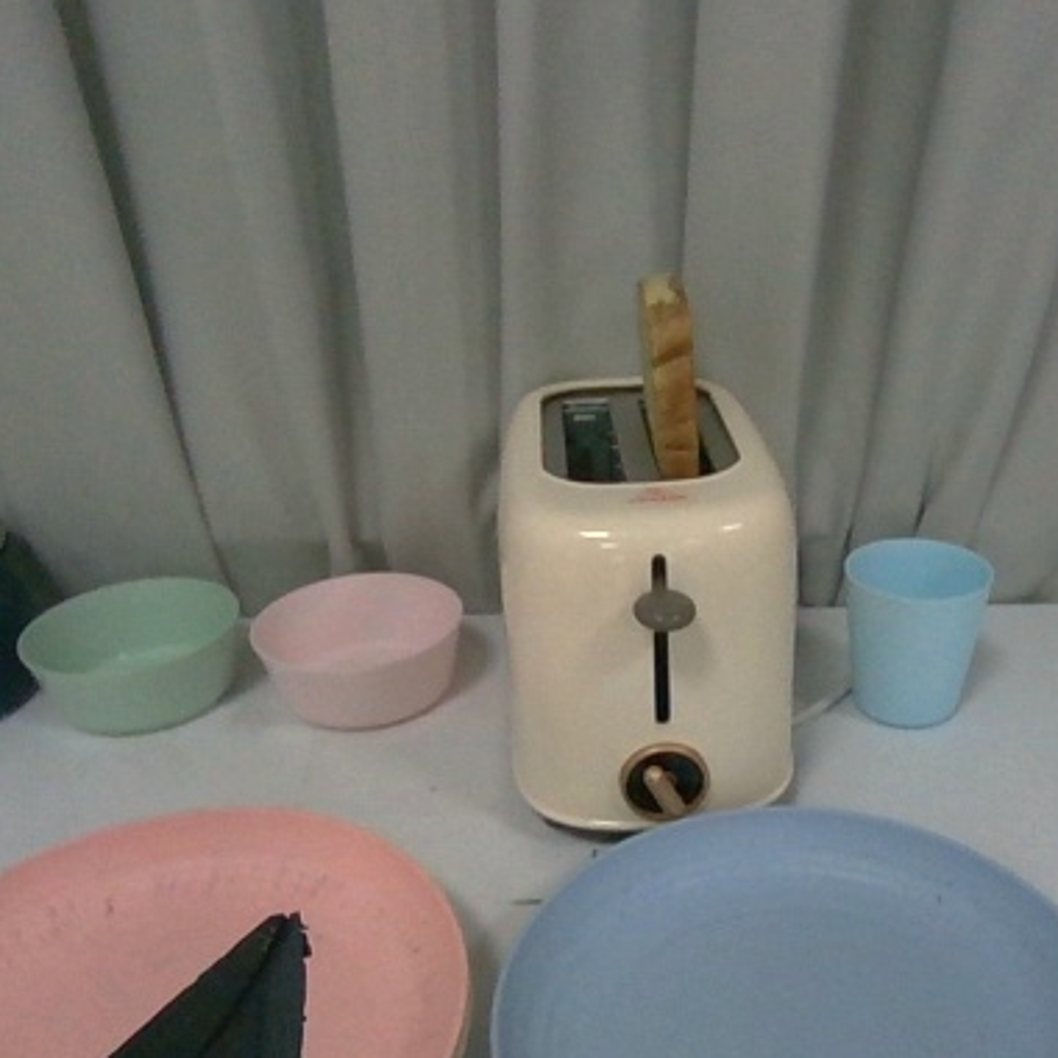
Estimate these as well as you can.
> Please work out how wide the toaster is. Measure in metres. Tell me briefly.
0.126 metres
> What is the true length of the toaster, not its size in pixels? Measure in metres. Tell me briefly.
around 0.195 metres
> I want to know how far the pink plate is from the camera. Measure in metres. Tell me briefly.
Approximately 0.433 metres.
